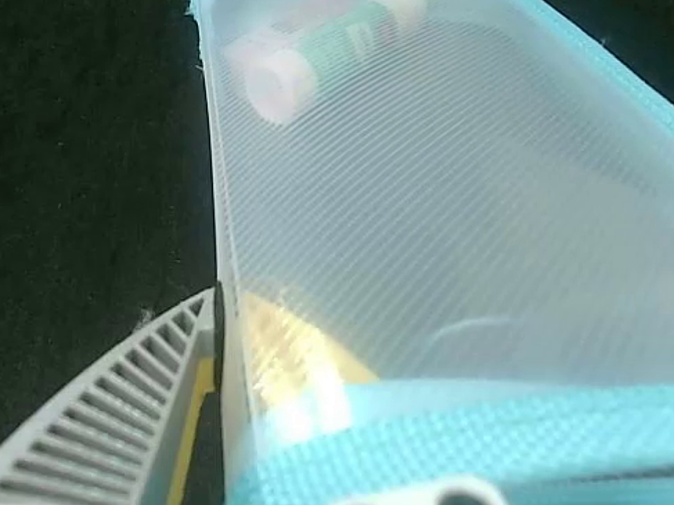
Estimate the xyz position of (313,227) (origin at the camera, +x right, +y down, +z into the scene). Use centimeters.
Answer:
(-0.7, -0.8, 19.7)

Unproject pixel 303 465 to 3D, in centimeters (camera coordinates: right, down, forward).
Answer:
(-0.5, 3.2, 9.6)

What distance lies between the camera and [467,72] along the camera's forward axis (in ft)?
0.816

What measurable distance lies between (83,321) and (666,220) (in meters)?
0.206

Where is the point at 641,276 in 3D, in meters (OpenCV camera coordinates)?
(0.096, 0.007, 0.209)

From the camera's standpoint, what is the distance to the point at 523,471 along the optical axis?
0.100 meters

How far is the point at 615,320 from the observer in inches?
7.80

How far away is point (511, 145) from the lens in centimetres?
23.6

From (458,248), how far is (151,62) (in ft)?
0.449

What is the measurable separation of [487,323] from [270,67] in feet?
0.388

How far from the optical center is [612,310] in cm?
20.1

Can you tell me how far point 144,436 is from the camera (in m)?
0.097

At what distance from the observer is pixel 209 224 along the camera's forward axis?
0.234m

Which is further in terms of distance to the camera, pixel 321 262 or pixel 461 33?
pixel 461 33

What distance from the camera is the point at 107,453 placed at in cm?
9.2

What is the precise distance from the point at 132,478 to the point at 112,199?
16.0 cm

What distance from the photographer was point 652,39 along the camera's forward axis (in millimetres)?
272

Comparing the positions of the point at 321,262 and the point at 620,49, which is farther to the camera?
the point at 620,49

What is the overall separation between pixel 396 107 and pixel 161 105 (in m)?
0.091

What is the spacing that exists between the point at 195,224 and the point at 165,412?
138 mm
